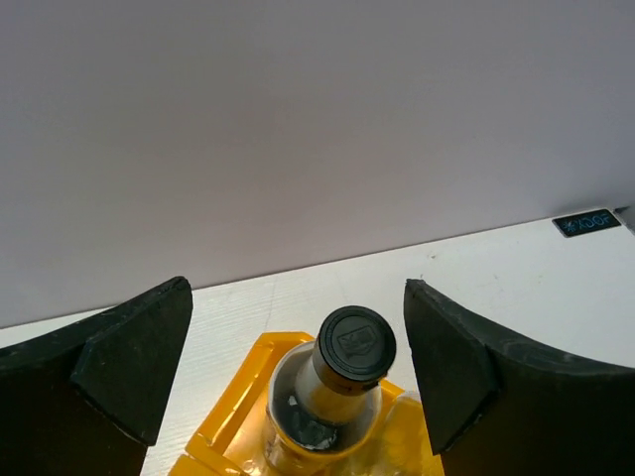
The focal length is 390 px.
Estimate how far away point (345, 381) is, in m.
0.150
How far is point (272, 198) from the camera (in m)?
0.350
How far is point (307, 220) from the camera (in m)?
0.392
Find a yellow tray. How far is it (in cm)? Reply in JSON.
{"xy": [223, 446], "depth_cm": 29.8}
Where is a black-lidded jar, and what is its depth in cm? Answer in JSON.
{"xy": [308, 391], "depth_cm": 19.3}
